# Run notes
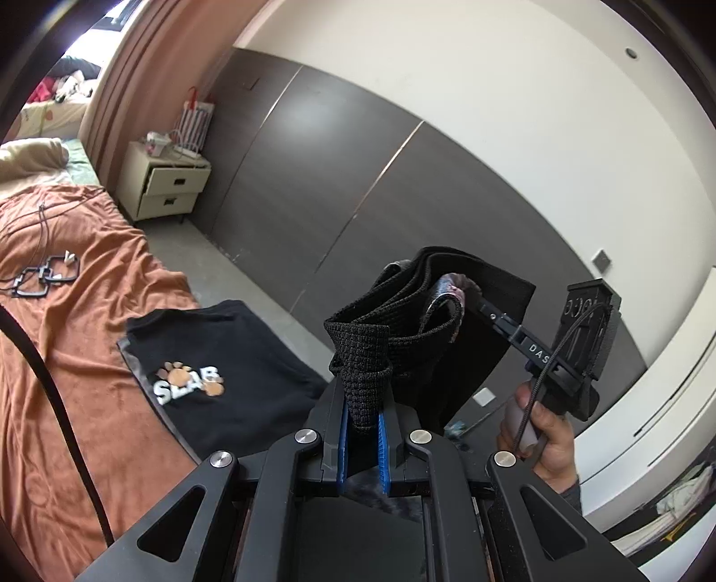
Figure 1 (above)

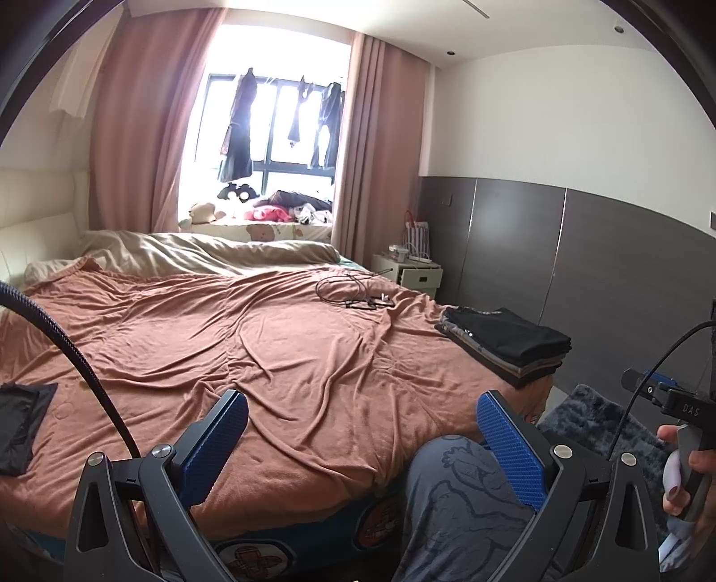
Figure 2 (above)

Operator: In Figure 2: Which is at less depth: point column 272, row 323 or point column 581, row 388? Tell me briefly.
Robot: Point column 272, row 323.
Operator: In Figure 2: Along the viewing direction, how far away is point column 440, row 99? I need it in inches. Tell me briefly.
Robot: It's roughly 71.9 in from the lens.
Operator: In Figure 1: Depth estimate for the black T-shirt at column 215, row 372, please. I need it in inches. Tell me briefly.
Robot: Estimated at 15.6 in.
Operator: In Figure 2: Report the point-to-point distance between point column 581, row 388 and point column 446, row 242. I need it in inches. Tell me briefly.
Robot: Around 57.3 in, point to point.
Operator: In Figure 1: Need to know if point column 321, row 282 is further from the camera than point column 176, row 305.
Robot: Yes
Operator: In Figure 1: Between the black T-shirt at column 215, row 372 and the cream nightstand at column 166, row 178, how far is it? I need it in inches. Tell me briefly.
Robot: roughly 47.5 in
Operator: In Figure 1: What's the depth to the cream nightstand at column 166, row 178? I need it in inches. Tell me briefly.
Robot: It's about 39.4 in away.
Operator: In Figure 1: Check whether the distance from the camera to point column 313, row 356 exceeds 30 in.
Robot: Yes
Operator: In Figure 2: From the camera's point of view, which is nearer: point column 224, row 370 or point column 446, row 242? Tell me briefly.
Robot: Point column 224, row 370.
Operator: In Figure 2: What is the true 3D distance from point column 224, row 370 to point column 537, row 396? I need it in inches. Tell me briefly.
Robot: Roughly 32.2 in in a straight line.
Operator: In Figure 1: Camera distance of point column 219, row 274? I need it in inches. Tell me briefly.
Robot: Somewhere near 51.9 in.
